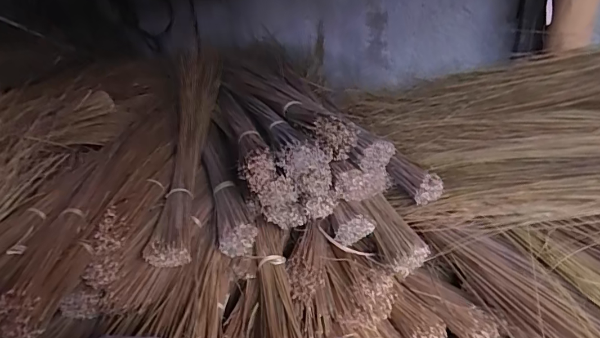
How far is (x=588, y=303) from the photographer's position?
0.567 m

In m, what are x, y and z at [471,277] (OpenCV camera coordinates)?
(0.295, 0.186, 0.692)

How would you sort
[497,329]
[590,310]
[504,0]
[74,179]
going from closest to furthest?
1. [590,310]
2. [497,329]
3. [74,179]
4. [504,0]

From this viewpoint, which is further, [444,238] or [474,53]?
[474,53]

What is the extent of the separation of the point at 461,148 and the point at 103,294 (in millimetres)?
679

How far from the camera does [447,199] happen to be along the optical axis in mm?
739

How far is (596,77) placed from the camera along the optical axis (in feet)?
2.362

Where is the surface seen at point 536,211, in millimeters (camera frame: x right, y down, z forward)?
(380, 68, 649)

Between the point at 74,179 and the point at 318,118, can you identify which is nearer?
the point at 318,118

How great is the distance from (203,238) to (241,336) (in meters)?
0.212

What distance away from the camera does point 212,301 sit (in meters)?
0.644

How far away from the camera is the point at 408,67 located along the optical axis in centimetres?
122.0

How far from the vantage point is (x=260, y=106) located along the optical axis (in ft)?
2.930

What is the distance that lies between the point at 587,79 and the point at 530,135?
148 mm

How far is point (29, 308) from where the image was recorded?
53.2 cm

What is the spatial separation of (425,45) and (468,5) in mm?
176

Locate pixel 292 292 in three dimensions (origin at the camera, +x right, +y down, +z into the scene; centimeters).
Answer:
(-1.2, 20.0, 65.6)

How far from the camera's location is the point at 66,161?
30.99 inches

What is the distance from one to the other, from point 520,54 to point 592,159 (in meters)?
0.342

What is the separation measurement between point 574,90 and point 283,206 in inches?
22.42

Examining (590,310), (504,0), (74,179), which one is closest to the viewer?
(590,310)

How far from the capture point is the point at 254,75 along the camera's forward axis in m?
0.954

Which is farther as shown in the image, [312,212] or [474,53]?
[474,53]
